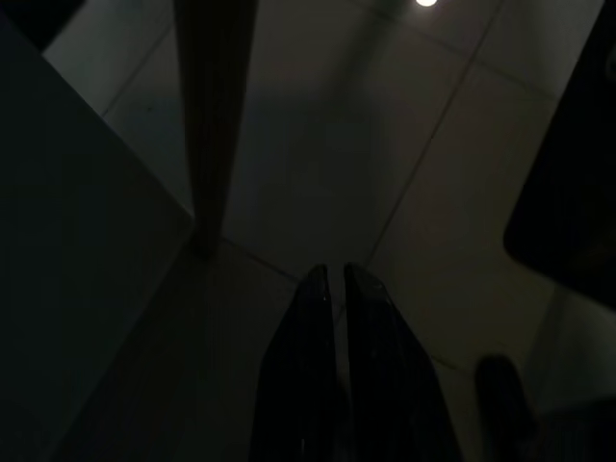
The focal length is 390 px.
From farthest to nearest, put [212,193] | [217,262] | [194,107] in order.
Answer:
[217,262] > [212,193] > [194,107]

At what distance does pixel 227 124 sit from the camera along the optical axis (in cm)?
31.9

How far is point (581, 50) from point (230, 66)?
0.936 m

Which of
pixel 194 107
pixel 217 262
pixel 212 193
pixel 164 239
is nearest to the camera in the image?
pixel 194 107

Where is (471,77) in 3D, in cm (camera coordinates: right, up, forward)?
(35.3, 33.4, 82.3)

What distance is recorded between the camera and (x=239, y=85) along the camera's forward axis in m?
0.281

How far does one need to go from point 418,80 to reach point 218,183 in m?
0.590

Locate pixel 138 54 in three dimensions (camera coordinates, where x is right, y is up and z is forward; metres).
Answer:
(-0.359, 0.376, 0.804)

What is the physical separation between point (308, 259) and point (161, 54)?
1.762 ft

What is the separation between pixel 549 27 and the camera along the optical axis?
2.802 feet

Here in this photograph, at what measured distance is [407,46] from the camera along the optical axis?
2.734ft

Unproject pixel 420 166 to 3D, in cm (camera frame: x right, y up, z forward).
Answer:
(22.7, 13.3, 77.4)

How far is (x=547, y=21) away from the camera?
857mm

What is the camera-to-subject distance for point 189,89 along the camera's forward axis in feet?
0.917

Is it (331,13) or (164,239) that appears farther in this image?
(331,13)

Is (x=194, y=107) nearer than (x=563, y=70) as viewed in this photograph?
Yes

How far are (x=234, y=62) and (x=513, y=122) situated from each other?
744 millimetres

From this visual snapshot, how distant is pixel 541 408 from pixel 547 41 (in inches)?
30.27

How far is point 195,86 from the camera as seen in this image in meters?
0.271

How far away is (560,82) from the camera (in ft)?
2.719

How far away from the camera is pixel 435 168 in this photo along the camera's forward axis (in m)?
0.774

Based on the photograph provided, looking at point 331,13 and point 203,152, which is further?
point 331,13

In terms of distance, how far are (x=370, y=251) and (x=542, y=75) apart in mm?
560
